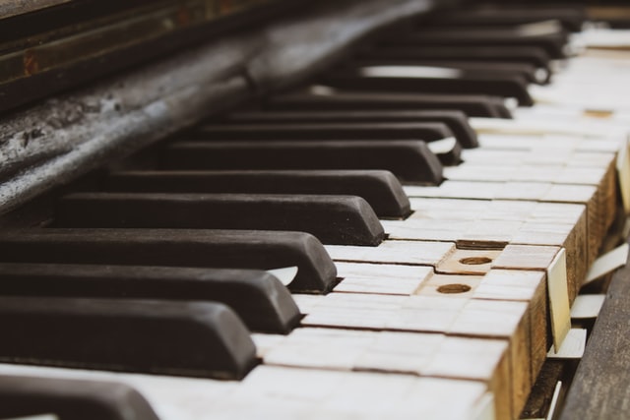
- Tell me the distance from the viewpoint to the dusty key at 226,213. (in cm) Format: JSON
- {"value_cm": 44.3}
